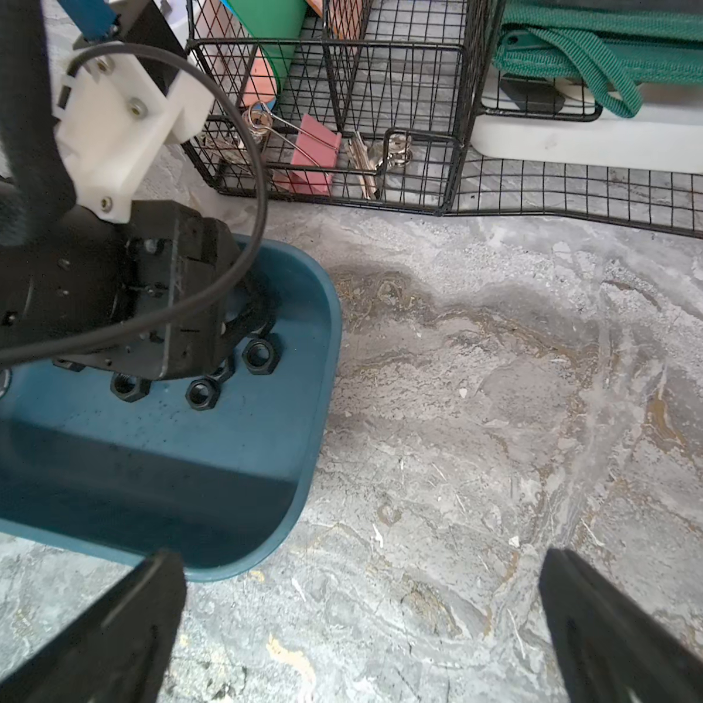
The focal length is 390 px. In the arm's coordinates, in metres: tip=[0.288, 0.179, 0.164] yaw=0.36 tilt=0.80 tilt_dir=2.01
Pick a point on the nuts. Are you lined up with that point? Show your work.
Nuts: pixel (203, 392)
Going straight down, the gripper lands at: (388, 524)
Offset right in the picture ≈ -0.125 m
Offset up in the picture ≈ 0.075 m
Picture right, in the arm's axes = (cos(yaw), sin(yaw)) = (cos(0.36), sin(0.36)) = (0.936, 0.352)
Picture up, in the arm's axes = (-sin(yaw), cos(yaw)) = (-0.352, 0.936)
Move = offset right · picture right + offset up · picture up = -0.125 · (0.936, 0.352) + 0.075 · (-0.352, 0.936) = (-0.143, 0.026) m
New position = tip + move = (0.288, 0.179) + (-0.143, 0.026) = (0.145, 0.205) m
Distance to move = √((-0.143)² + 0.026²) = 0.145 m
Lined up (within 0.02 m)? 0.145 ≥ 0.02, so no
